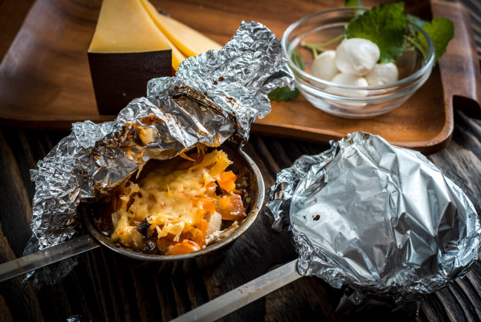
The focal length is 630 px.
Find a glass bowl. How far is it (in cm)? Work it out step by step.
Pixel: (331, 91)
Opposite edges: (283, 47), (420, 85)
Apparent size = √((420 - 283)² + (85 - 47)²) = 142 px
True size ≈ 10.0 cm
Distance from the camera = focal length · true size / apparent size = 630 · 10.0 / 142 = 44.4 cm
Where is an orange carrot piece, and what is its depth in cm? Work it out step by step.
Pixel: (183, 247)
Opposite edges: (165, 253), (198, 245)
Apparent size = √((198 - 165)² + (253 - 245)²) = 34 px
True size ≈ 1.8 cm
Distance from the camera = focal length · true size / apparent size = 630 · 1.8 / 34 = 33.4 cm
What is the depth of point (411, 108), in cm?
45.9
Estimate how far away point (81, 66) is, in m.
0.475
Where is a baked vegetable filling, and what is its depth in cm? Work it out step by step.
Pixel: (178, 205)
Opposite edges: (101, 225), (245, 183)
Apparent size = √((245 - 101)² + (225 - 183)²) = 150 px
True size ≈ 8.2 cm
Distance from the camera = focal length · true size / apparent size = 630 · 8.2 / 150 = 34.4 cm
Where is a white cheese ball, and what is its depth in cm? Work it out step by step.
Pixel: (356, 56)
Opposite edges: (335, 60), (379, 52)
Apparent size = √((379 - 335)² + (60 - 52)²) = 45 px
True size ≈ 3.1 cm
Distance from the camera = focal length · true size / apparent size = 630 · 3.1 / 45 = 43.4 cm
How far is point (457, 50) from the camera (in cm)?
48.2
